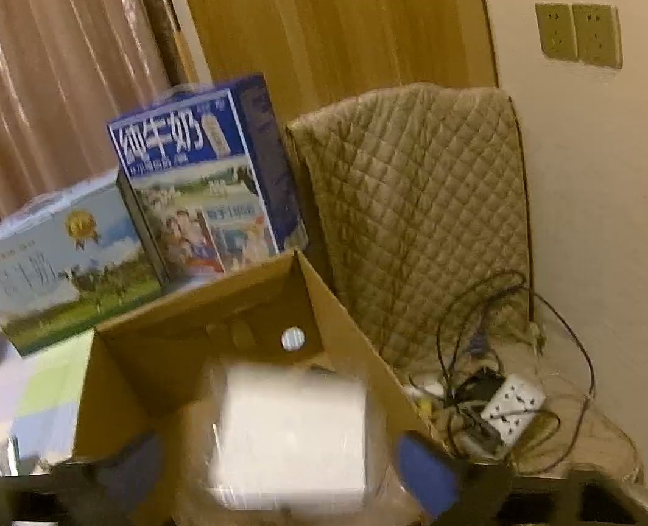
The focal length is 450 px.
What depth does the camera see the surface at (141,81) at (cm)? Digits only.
129.3
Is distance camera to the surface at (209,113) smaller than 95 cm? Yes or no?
Yes.
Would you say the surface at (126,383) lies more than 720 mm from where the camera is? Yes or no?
No.
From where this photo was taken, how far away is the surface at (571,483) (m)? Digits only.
0.075
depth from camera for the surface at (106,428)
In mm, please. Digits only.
323
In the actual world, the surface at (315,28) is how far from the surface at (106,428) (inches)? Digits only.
24.8
